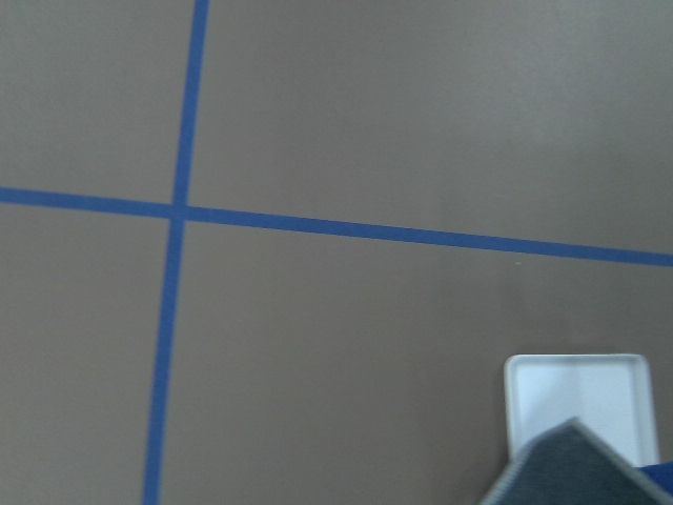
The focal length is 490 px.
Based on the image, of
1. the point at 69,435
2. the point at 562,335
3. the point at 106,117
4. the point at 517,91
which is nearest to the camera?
the point at 69,435

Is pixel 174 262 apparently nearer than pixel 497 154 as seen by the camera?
Yes

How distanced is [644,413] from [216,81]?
39.0cm

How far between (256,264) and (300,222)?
4.2 cm

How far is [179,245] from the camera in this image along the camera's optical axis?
0.33 metres

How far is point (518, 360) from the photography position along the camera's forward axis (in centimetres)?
34.8

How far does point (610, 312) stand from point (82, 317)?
0.37m

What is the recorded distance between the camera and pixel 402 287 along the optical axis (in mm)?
345

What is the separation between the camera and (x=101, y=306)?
313 millimetres

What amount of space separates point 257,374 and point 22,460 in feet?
0.48

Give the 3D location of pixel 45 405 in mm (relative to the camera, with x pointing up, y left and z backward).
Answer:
(-92, 179, -300)

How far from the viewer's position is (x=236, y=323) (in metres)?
0.32

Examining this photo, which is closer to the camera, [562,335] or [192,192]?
[192,192]

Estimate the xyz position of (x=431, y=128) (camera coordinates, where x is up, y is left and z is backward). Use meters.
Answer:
(0.094, -0.071, -0.365)

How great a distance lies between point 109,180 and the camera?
324 millimetres

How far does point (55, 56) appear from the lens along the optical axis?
12.98 inches

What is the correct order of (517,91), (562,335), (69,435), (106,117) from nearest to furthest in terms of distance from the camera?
(69,435)
(106,117)
(562,335)
(517,91)

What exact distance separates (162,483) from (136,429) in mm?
37

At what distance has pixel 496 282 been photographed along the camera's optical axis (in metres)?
0.35

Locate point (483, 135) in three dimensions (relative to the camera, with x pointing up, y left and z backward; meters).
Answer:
(0.091, -0.111, -0.371)

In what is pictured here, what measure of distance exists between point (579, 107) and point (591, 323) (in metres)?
0.17

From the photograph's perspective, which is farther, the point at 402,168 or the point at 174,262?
the point at 402,168

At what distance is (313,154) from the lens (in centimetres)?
34.8
